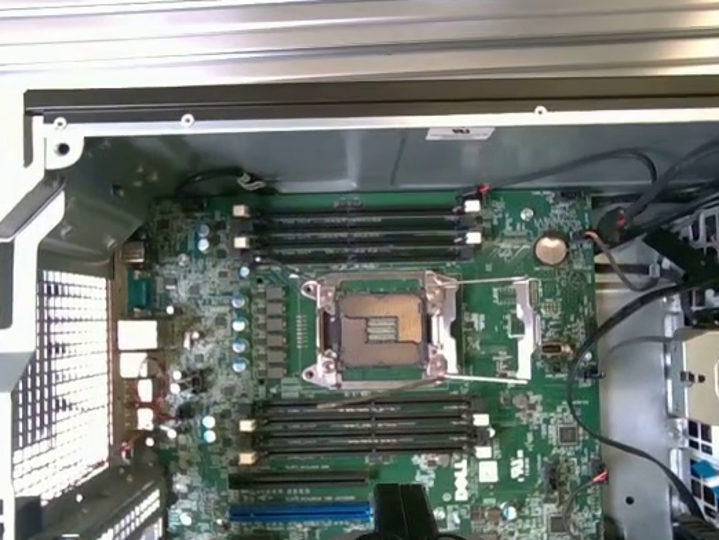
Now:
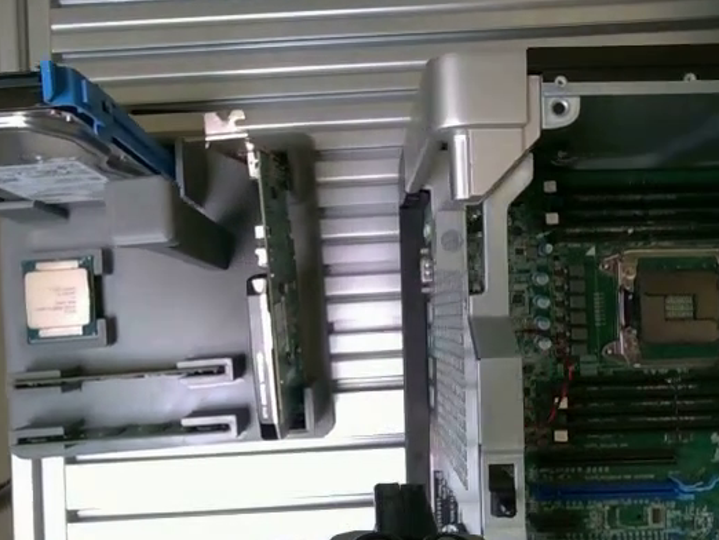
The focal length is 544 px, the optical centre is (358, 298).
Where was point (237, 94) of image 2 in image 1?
out of view
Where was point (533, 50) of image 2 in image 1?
[33, 91]
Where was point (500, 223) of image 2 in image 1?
[30, 260]
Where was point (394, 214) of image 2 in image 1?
hidden
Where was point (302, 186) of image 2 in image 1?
hidden
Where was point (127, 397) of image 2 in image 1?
out of view
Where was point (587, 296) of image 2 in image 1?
[287, 319]
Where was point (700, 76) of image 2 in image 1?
[198, 116]
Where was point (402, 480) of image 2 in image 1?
hidden
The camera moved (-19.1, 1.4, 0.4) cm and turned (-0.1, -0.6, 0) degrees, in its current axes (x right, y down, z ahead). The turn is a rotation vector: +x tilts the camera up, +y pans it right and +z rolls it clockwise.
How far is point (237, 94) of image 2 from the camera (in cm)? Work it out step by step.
Match in image 1: out of view, so can't triangulate
Depth: about 38.1 cm
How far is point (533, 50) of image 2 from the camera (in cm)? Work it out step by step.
Match in image 1: (33, 91)
Lens distortion: small
Corrected for the turn = (33, 91) rotated by (0.1, 0.6, 0) degrees = (40, 91)
Shift in x = 40 - 533 = -493 px
Pixels from centre = 40 - 358 = -318 px
Depth = (focal length * move right - pixels from centre * move ahead) / shift = (544 * (-19.1) - (-318) * 0.4) / (-493) = (-10390.4 - (-127.2)) / (-493) = -10263.2 / (-493) = 20.8 cm
